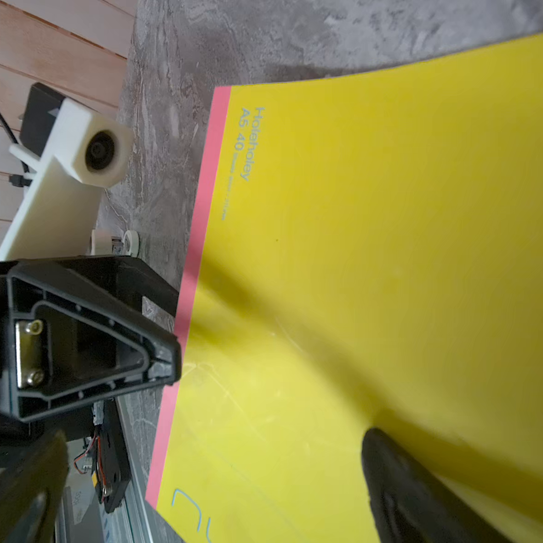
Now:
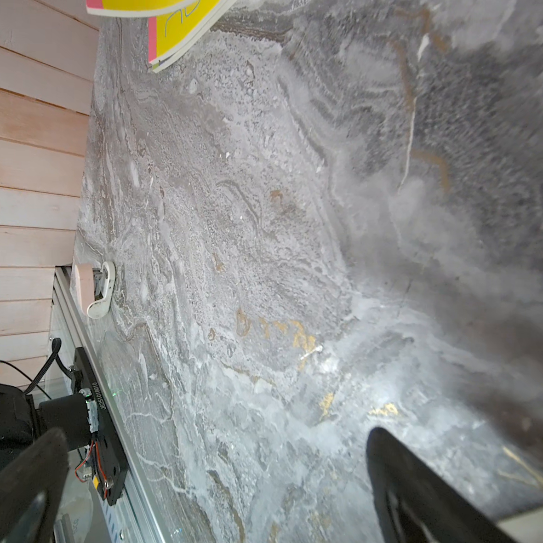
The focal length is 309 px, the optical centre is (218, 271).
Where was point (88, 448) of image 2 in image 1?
[89, 440]
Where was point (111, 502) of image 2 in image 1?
[108, 509]
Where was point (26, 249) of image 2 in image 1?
hidden
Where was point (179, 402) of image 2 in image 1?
hidden
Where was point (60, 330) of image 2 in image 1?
hidden
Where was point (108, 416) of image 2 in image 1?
[115, 413]
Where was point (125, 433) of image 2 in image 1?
[131, 438]
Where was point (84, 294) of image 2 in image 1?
hidden
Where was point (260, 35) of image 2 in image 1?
out of view
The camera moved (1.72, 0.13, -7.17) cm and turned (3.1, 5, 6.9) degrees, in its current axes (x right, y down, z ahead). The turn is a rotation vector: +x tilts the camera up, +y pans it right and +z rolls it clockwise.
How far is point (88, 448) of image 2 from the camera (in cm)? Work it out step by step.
Match in image 1: (89, 440)
Lens distortion: small, but non-square pixels can throw off triangulation
Estimated depth ≈ 39.5 cm
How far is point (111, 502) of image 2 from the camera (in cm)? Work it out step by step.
Match in image 1: (108, 509)
Lens distortion: small, but non-square pixels can throw off triangulation
Estimated depth ≈ 35.7 cm
